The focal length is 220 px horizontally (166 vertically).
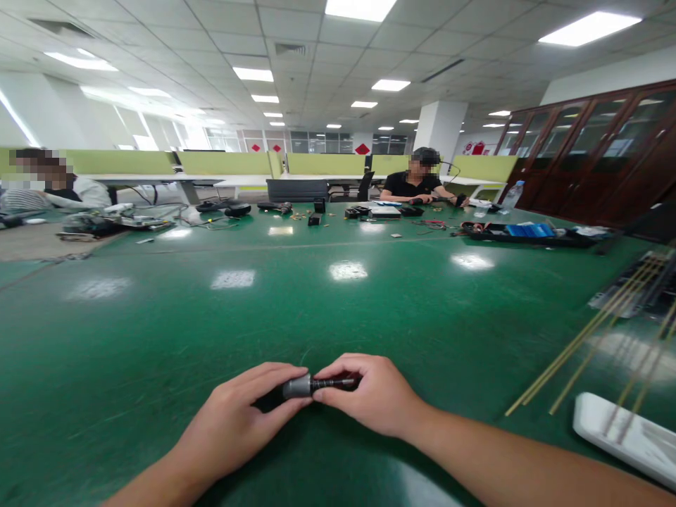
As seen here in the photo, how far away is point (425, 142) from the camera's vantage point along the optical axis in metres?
5.372

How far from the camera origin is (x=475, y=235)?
86.8 cm

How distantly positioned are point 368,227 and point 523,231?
61.5 cm

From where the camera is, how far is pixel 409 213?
3.792 feet

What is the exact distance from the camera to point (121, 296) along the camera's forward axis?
0.500m

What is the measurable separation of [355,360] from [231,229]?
915 millimetres

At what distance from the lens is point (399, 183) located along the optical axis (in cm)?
170.4

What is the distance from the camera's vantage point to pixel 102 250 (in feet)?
2.460

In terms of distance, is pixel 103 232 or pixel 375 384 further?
pixel 103 232

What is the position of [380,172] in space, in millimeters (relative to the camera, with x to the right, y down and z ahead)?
(723, -1811, 3652)

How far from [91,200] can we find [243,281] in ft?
6.563

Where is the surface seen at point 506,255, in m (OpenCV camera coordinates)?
(0.555, 0.010, 0.707)

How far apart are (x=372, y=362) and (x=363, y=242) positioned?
59.7 centimetres

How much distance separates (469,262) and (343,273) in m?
0.398

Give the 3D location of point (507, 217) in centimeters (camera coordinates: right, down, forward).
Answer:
(96.8, -27.1, 122.5)

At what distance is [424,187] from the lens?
1.682 meters

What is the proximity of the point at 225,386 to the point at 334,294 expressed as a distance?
1.000 feet

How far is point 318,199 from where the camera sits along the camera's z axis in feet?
3.929

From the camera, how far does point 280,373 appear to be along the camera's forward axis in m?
0.253
